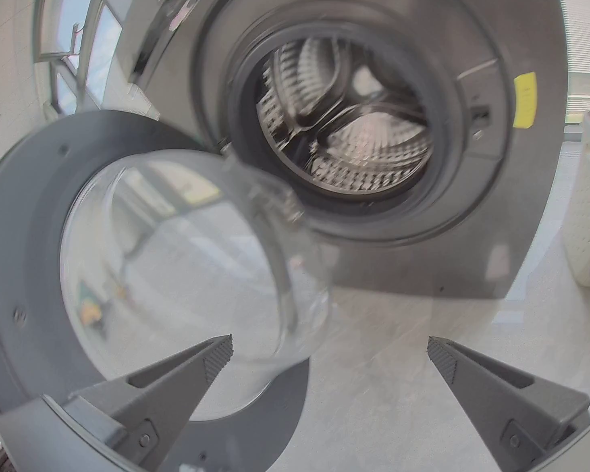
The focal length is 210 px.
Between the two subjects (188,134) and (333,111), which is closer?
(188,134)

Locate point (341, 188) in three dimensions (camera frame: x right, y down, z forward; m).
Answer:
(0.096, -0.100, 0.422)

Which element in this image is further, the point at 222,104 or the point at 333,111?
the point at 333,111

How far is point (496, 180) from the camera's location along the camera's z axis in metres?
0.18

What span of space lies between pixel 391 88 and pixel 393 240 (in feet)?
1.14

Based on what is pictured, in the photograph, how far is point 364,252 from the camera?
0.42 meters

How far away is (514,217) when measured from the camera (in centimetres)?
19.4

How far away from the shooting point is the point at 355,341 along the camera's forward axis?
52.8cm

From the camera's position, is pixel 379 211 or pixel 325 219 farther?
pixel 325 219

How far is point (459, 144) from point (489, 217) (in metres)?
0.13

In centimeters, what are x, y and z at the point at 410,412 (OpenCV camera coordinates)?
(24.2, 40.0, 33.8)

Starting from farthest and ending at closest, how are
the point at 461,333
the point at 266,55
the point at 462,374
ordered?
the point at 461,333 > the point at 266,55 > the point at 462,374

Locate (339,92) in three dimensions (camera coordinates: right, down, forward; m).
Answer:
(0.104, -0.365, 0.457)

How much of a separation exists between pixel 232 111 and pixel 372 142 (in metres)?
0.39

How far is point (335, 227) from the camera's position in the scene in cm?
38.3

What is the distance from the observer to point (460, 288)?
38.2cm

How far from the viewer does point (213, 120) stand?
29.0 centimetres

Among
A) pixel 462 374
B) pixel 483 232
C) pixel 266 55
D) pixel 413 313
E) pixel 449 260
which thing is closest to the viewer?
pixel 462 374

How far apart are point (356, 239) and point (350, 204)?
6.9 cm

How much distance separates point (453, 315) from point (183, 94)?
2.406ft

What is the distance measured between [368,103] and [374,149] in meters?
0.12

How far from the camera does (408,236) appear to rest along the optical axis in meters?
0.33

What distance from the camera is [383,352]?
0.47 meters
